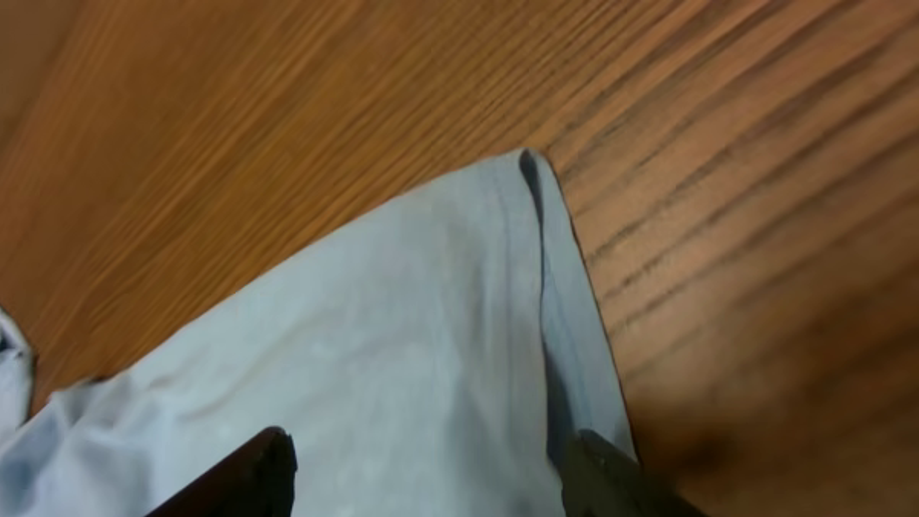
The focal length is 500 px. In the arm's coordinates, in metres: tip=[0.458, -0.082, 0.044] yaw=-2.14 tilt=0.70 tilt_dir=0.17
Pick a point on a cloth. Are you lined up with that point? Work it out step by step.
Cloth: pixel (389, 349)
Going straight down, the gripper lands at: (517, 408)
Gap right in the picture ≈ -0.044 m
Gap up in the picture ≈ 0.015 m
Picture right, in the arm's axes = (cos(yaw), sin(yaw)) = (cos(-2.14), sin(-2.14)) = (-0.539, -0.842)
Picture up, in the arm's axes = (-sin(yaw), cos(yaw)) = (0.842, -0.539)
Move = gap right × picture right + gap up × picture up = -0.044 × (-0.539, -0.842) + 0.015 × (0.842, -0.539) = (0.036, 0.029) m
New position = tip + move = (0.458, -0.082) + (0.036, 0.029) = (0.494, -0.053) m
Length of the move = √(0.036² + 0.029²) = 0.046 m
Lined up (within 0.02 m)? 0.046 ≥ 0.02, so no
